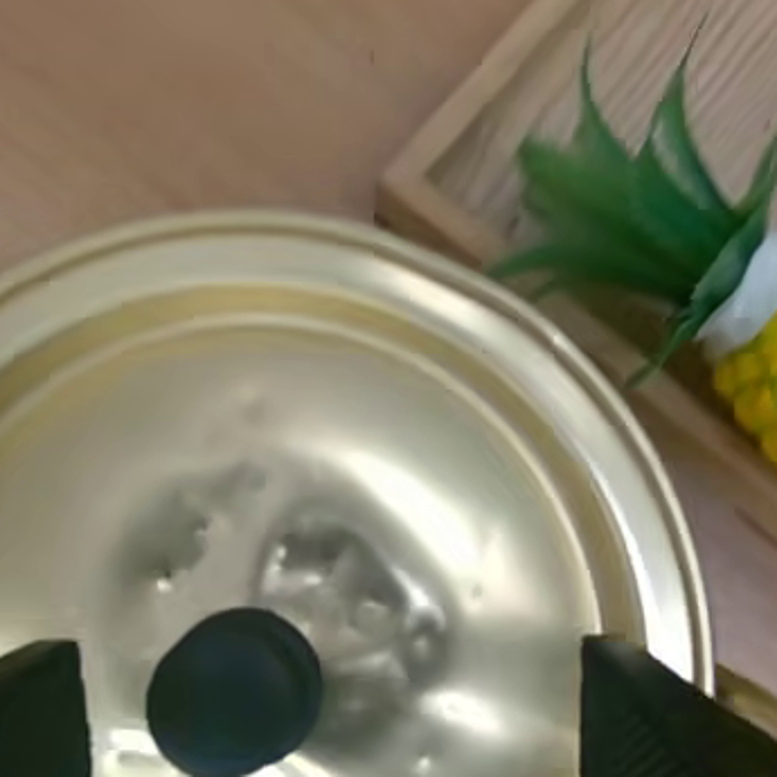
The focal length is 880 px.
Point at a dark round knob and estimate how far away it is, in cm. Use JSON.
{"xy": [237, 692], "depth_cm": 13.1}
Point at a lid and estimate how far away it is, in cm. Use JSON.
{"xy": [181, 422], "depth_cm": 16.3}
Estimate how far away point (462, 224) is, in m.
0.221
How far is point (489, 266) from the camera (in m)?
0.207
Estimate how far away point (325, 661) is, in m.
0.157
